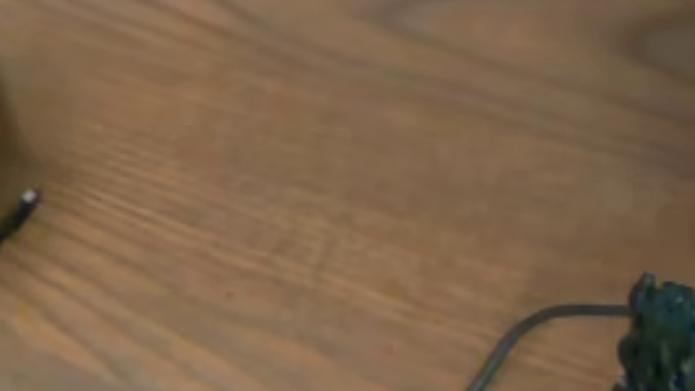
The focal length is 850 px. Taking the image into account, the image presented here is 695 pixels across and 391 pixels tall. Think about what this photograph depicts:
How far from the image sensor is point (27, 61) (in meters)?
0.51

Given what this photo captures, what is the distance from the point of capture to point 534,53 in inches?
18.96

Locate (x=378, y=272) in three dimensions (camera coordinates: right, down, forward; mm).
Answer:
(13, 38, 445)

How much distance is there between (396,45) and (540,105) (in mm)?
83

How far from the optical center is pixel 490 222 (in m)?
0.45

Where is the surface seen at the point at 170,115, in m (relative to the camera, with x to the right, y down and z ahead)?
(-0.104, -0.046, 0.489)

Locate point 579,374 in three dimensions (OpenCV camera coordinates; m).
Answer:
(0.101, 0.079, 0.421)

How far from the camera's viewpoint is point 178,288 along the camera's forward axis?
451mm

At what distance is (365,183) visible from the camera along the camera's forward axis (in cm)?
46.2

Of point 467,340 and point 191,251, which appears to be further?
point 191,251

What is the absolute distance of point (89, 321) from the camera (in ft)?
1.47

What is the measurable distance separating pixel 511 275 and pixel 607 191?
0.06 metres

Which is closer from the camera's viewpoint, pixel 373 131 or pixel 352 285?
pixel 352 285

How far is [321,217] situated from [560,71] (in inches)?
5.90

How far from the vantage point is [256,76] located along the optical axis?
0.49 m

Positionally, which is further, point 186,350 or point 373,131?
point 373,131

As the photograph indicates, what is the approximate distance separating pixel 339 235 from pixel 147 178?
4.51 inches

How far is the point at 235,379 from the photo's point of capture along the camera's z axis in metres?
0.43

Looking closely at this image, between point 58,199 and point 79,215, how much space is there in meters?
0.02

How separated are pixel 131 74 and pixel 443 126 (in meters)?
0.19

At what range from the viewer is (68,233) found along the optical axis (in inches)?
18.40
